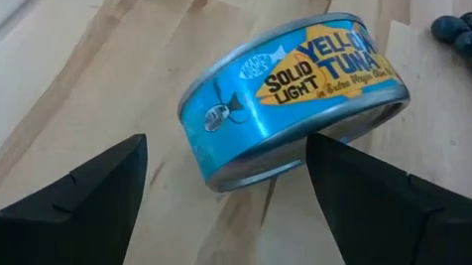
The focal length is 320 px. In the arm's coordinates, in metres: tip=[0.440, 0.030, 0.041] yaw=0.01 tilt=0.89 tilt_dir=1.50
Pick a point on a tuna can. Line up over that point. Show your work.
Tuna can: pixel (306, 81)
Going straight down, the gripper lands at: (229, 145)
Gap right in the picture ≈ 0.019 m
Gap up in the picture ≈ 0.011 m
Picture right, in the arm's axes = (cos(yaw), sin(yaw)) = (cos(0.01), sin(0.01)) = (1.000, 0.010)
Picture up, in the arm's axes = (-sin(yaw), cos(yaw)) = (-0.010, 1.000)
Move = gap right · picture right + gap up · picture up = 0.019 · (1.000, 0.010) + 0.011 · (-0.010, 1.000) = (0.019, 0.011) m
New position = tip + move = (0.440, 0.030) + (0.019, 0.011) = (0.459, 0.041) m
Length of the move = √(0.019² + 0.011²) = 0.022 m
Lined up before the move (within 0.02 m)? 0.022 ≥ 0.02, so no
